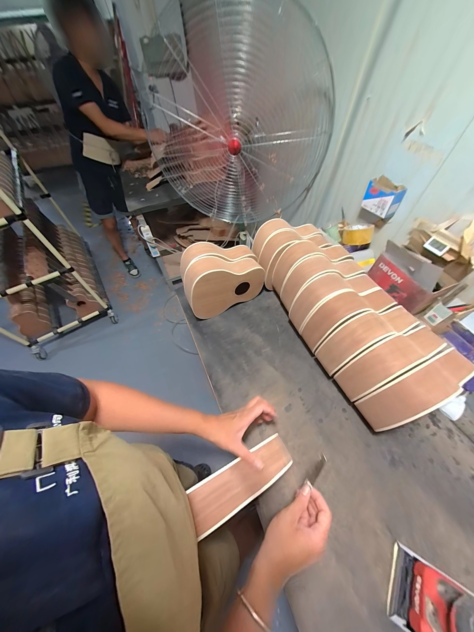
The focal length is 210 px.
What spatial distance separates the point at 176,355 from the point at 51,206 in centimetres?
168.8

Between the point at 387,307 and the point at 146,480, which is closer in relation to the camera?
the point at 146,480

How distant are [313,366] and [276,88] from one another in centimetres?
110.1

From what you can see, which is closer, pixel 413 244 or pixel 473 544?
pixel 473 544

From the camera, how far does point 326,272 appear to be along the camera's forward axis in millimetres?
568

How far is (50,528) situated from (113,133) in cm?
168.3

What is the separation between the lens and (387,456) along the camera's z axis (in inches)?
19.67

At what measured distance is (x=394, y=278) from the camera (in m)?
0.672

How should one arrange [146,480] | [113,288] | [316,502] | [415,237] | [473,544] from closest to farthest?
1. [146,480]
2. [316,502]
3. [473,544]
4. [415,237]
5. [113,288]

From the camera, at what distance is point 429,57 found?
52.5cm

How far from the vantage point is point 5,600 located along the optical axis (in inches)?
4.71

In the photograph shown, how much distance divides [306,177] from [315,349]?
877mm

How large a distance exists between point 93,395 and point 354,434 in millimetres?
597

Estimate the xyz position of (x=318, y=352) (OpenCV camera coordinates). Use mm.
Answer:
(226, 101, 579)

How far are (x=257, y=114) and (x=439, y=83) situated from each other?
635 millimetres

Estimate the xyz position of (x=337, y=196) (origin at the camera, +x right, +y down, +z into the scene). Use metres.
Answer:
(0.444, -0.531, 0.922)

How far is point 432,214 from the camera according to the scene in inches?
24.34

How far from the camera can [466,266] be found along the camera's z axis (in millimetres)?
582

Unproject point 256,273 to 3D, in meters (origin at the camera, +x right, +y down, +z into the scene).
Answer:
(0.064, -0.142, 0.690)

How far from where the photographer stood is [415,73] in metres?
0.561

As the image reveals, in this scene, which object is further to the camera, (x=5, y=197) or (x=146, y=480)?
(x=5, y=197)

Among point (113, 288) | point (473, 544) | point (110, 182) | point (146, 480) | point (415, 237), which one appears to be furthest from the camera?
point (113, 288)

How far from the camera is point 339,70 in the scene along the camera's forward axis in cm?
71.3
